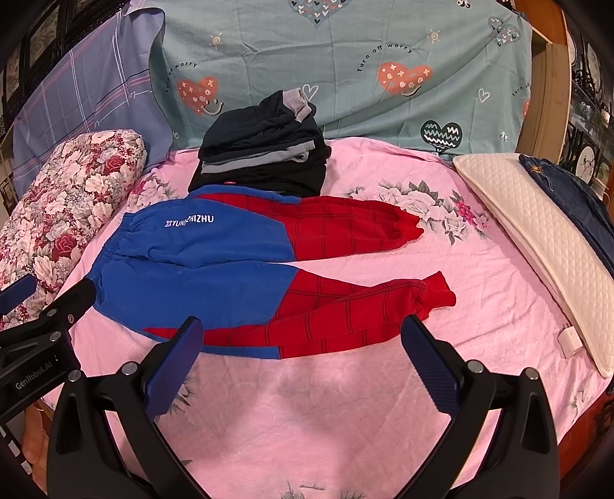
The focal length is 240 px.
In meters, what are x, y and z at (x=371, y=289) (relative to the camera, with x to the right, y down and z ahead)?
(0.079, 0.047, 0.268)

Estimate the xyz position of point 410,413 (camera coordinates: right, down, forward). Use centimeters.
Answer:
(11.5, 17.7, 19.0)

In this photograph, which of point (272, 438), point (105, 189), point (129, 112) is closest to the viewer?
point (272, 438)

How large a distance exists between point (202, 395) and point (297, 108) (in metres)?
0.461

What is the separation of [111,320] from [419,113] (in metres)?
0.878

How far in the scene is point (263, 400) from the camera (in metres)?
0.214

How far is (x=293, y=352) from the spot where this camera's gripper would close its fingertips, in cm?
14.9

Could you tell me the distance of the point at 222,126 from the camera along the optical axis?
0.402 meters

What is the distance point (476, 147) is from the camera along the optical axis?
56.1 cm

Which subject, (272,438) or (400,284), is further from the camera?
(400,284)

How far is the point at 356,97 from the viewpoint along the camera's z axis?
0.521m

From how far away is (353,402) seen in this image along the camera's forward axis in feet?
0.684

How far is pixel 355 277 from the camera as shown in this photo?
34.2 cm

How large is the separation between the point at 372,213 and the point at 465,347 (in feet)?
0.917

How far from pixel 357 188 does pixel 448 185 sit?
25.9cm

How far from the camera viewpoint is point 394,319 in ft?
0.846

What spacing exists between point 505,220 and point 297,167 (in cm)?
48.0

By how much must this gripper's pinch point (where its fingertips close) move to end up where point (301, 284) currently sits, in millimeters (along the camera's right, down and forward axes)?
(-4, 11, 193)

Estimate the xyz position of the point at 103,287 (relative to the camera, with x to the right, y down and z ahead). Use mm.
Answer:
(-372, 70, 313)

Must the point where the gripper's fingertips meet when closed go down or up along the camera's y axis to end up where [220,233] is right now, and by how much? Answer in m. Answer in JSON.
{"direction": "up", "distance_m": 0.066}

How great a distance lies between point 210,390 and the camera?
0.218 m

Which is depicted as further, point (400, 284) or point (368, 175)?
point (368, 175)

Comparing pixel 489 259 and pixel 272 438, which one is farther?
pixel 489 259

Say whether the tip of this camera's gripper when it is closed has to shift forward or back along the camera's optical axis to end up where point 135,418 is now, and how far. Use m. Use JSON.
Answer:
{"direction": "back", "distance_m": 0.089}

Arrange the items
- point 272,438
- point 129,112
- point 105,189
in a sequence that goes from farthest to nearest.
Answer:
point 129,112, point 105,189, point 272,438

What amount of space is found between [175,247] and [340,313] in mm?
309

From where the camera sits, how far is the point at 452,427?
0.134 ft
